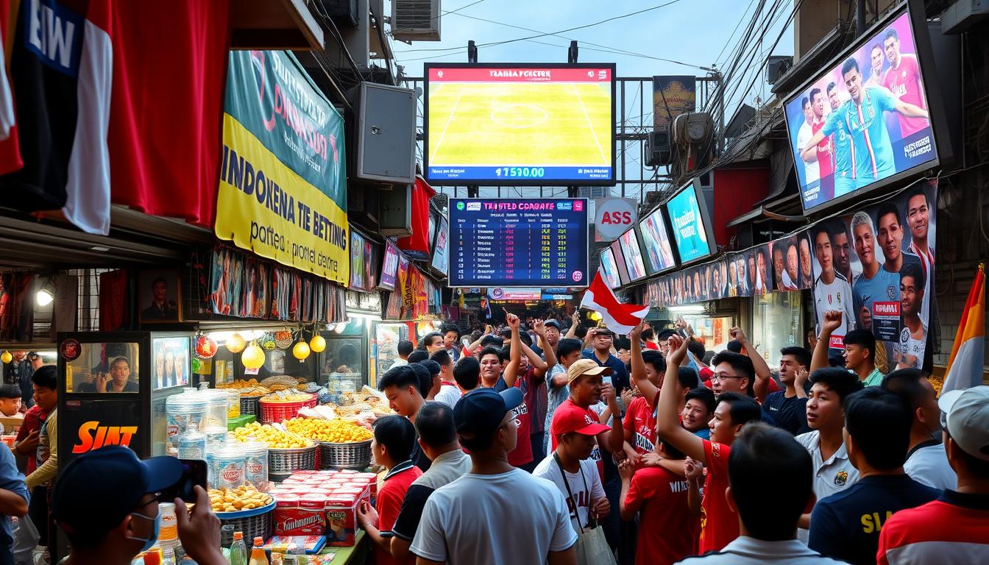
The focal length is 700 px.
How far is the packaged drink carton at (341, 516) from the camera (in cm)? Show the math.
Edge pixels: (342, 493), (338, 546)
Actual size ≈ 37.8 cm
Size in pixels = √((342 − 338)² + (546 − 493)²) = 53 px
Distance = focal length × actual size ÷ size in pixels = 700 × 37.8 ÷ 53 = 499.2 cm
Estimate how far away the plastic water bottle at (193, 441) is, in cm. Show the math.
Edge pixels: (192, 423), (192, 460)
Actual size ≈ 28.2 cm
Size in pixels = 460 − 423 = 37 px
Distance = focal length × actual size ÷ size in pixels = 700 × 28.2 ÷ 37 = 533.5 cm
